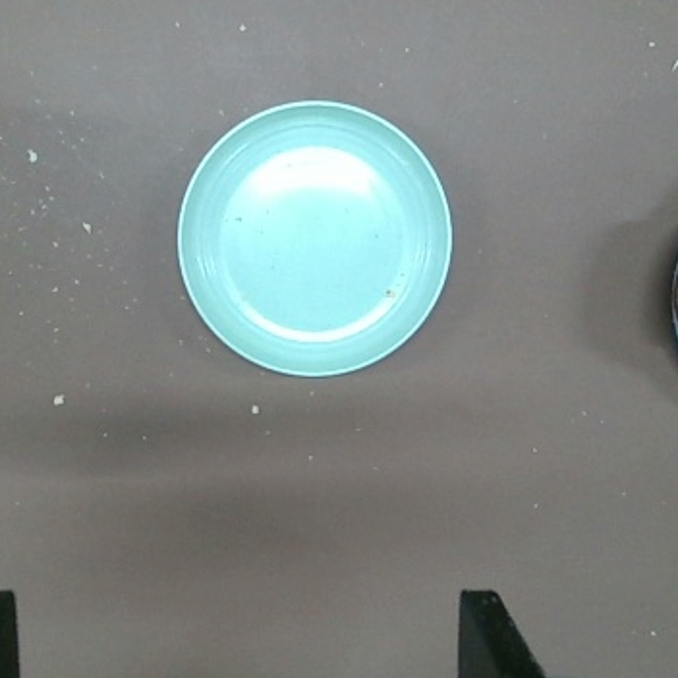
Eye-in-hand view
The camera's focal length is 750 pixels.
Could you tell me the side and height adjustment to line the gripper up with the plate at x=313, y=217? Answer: 29 mm to the right and 106 mm up
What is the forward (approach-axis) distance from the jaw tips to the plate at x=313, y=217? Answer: 402 mm
